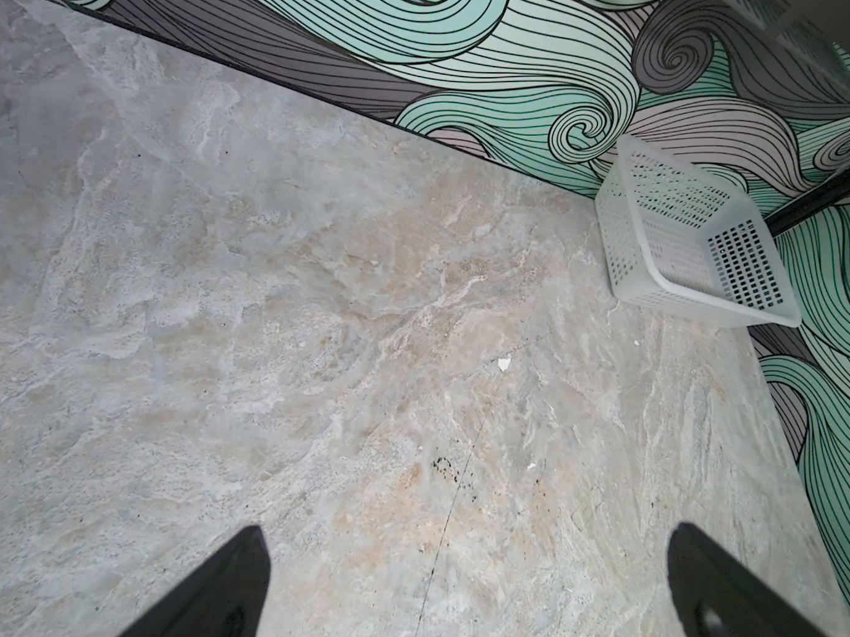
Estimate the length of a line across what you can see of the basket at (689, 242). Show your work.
Actual size ≈ 36.9 cm
Edges: (595, 206), (790, 284)
Apparent size = √((790 - 595)² + (284 - 206)²) = 210 px
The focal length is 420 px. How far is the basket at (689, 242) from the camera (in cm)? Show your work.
Distance from the camera = focal length × actual size / apparent size = 420 × 36.9 / 210 = 73.8 cm
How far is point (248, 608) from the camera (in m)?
0.08
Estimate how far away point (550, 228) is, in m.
0.65
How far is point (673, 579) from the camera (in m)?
0.09
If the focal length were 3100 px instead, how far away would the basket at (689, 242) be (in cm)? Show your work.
Distance from the camera = focal length × actual size / apparent size = 3100 × 36.9 / 210 = 544.7 cm
